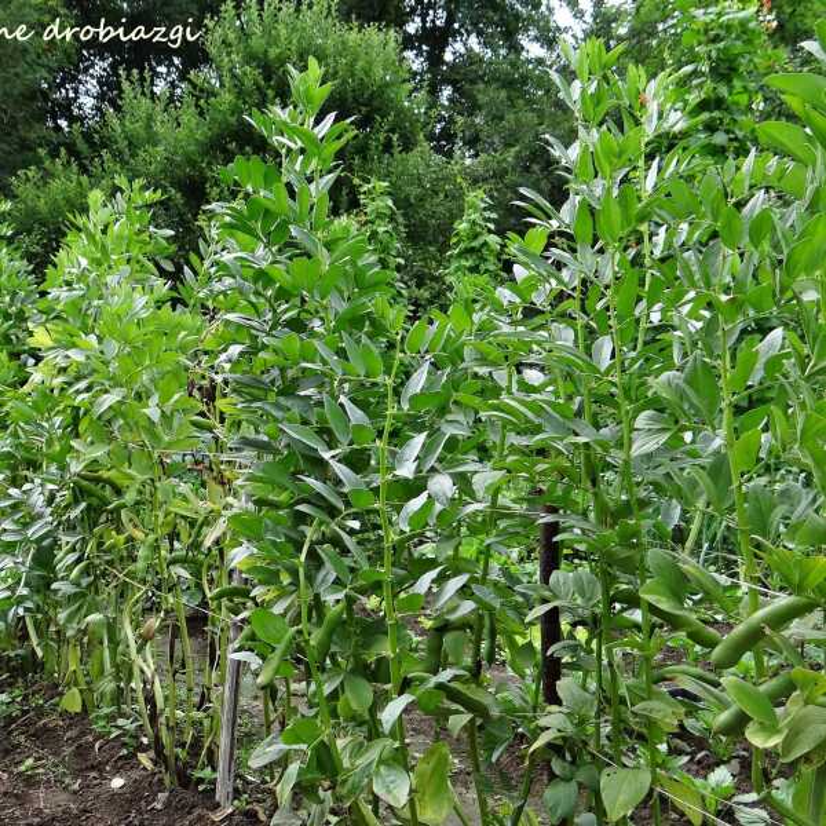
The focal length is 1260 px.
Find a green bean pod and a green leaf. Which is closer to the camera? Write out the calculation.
Green bean pod: at (757, 628), depth ≈ 150.4 cm
Green leaf: at (622, 790), depth ≈ 169.3 cm
Depths: 150.4 < 169.3
Closer to the camera: green bean pod
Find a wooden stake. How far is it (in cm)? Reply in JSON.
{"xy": [229, 722], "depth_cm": 269.8}
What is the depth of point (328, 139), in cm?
231.6
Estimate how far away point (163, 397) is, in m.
2.79
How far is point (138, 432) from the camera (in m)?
2.90
